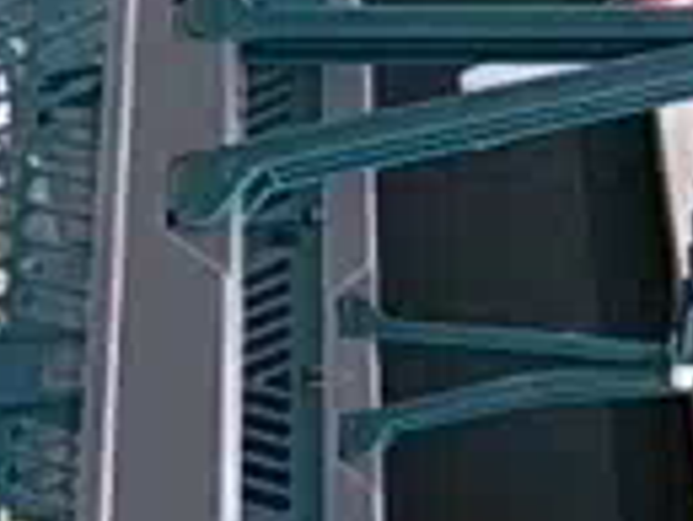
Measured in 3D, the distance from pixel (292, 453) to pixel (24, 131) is 15.6 cm.
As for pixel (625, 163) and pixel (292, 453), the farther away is pixel (625, 163).
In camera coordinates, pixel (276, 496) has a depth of 39.3 cm.
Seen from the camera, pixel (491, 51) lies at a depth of 28.7 cm.
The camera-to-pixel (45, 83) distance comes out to 30.4 cm.
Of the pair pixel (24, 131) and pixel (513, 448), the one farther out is pixel (513, 448).
